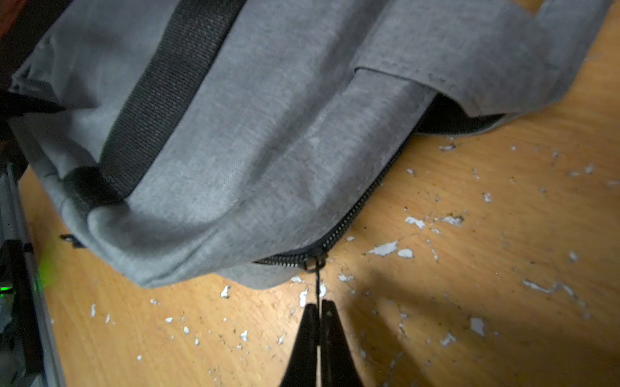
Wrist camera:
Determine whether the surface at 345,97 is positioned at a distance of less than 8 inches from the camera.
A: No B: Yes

B

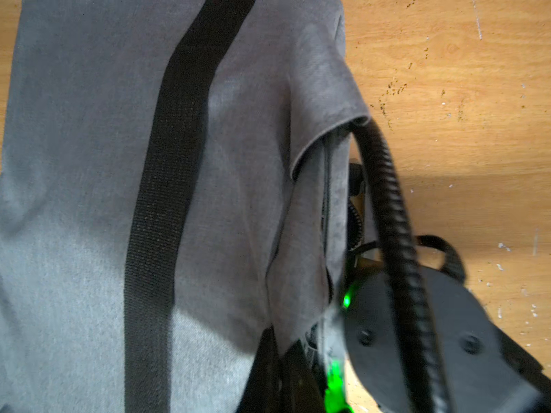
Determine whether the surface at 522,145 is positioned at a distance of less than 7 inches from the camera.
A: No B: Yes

A

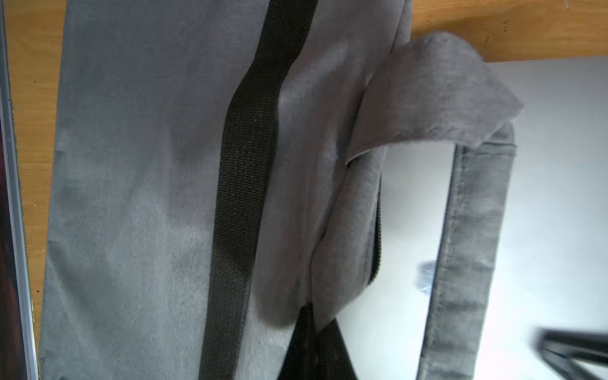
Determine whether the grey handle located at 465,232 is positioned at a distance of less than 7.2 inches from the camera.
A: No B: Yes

B

